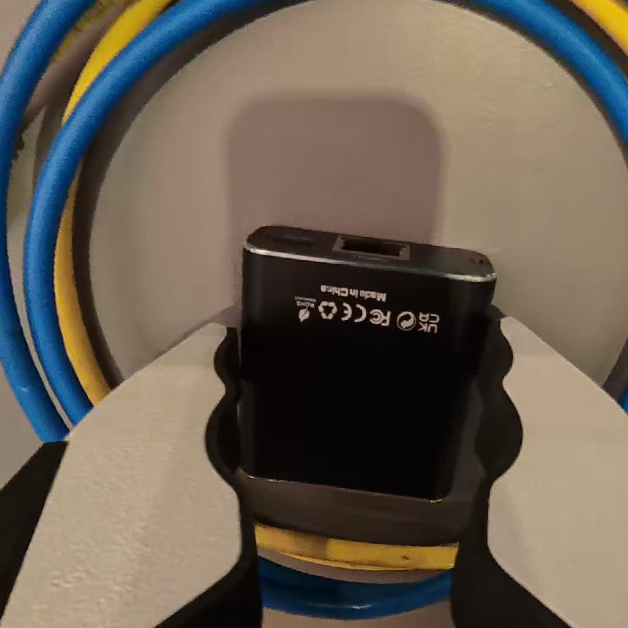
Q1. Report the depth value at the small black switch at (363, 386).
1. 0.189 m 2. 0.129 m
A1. 2

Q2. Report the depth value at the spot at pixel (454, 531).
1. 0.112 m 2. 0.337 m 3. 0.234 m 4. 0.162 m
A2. 4

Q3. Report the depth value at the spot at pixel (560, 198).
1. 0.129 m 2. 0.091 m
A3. 1

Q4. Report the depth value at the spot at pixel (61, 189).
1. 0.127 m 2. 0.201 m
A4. 1

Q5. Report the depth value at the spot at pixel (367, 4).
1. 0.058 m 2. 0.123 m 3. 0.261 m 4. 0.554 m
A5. 2

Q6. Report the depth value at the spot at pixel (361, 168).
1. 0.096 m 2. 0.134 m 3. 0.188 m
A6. 2

